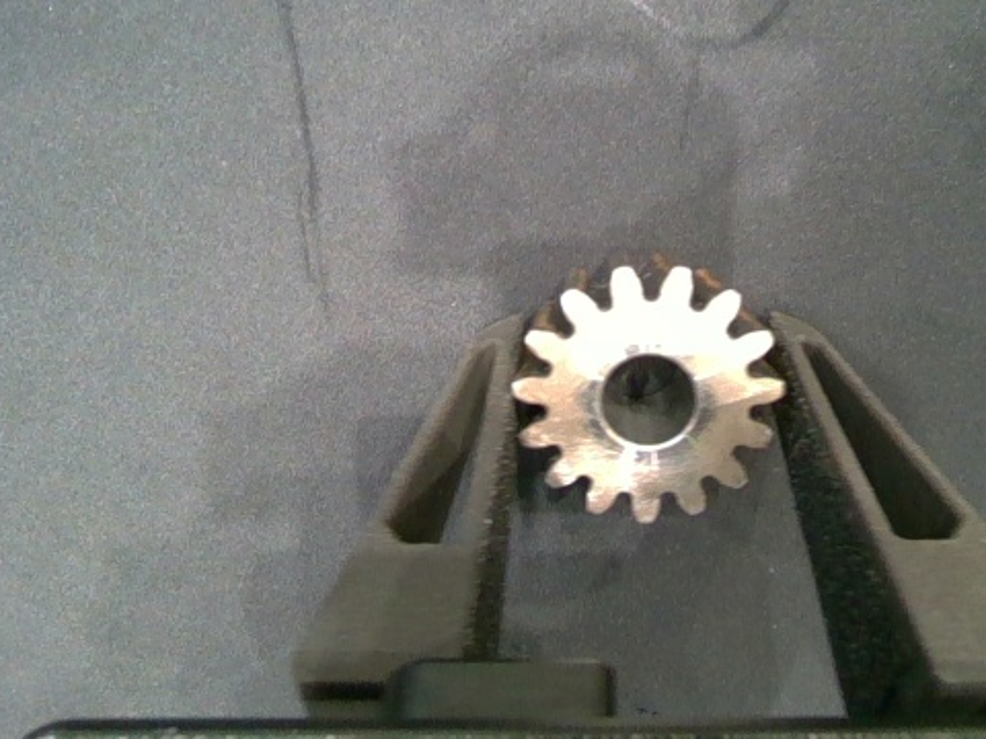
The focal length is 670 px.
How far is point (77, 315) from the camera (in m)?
0.123
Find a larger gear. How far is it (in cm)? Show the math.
Pixel: (650, 391)
Endpoints: (626, 268), (666, 490)
Size in pixels = √((666 - 626)² + (490 - 268)²) = 226 px
True size ≈ 3.5 cm
Distance from the camera = focal length · true size / size in pixels = 670 · 3.5 / 226 = 10.4 cm
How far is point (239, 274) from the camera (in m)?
0.121
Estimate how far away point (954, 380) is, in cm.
12.5
